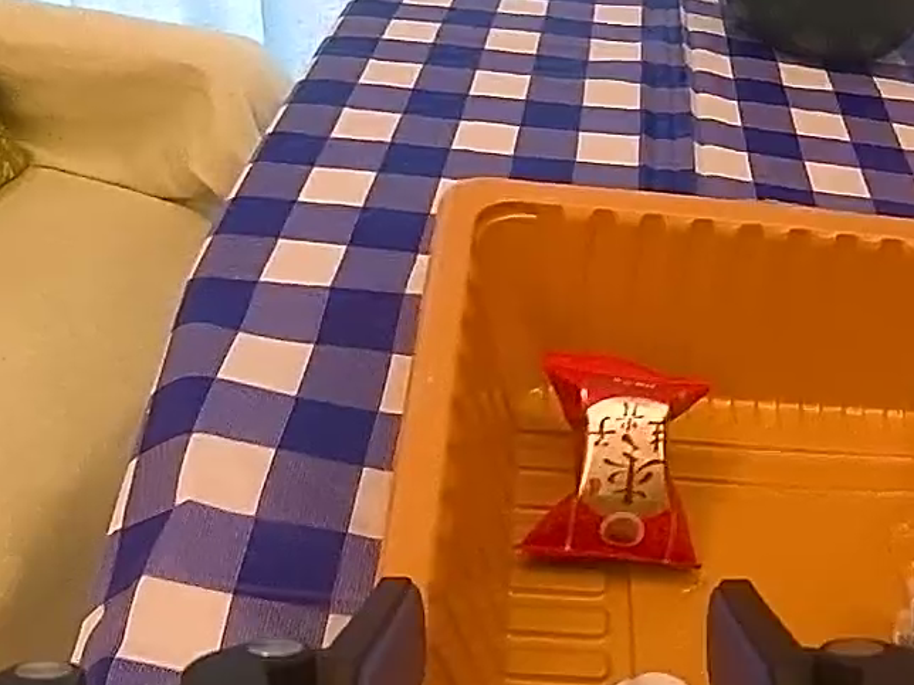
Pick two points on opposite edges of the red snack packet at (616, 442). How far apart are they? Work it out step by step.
Physical size ≈ 6.0 cm
Edges: (609, 559), (622, 361)
Size in pixels = √((622 − 609)² + (559 − 361)²) = 198 px
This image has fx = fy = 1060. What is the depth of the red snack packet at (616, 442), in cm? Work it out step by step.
Depth = focal length × physical size / size in pixels = 1060 × 6.0 / 198 = 32.1 cm
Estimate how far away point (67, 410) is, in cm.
78.8
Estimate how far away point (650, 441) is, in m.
0.30
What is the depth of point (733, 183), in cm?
46.8
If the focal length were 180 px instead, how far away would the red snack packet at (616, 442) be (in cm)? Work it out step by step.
Depth = focal length × physical size / size in pixels = 180 × 6.0 / 198 = 5.5 cm
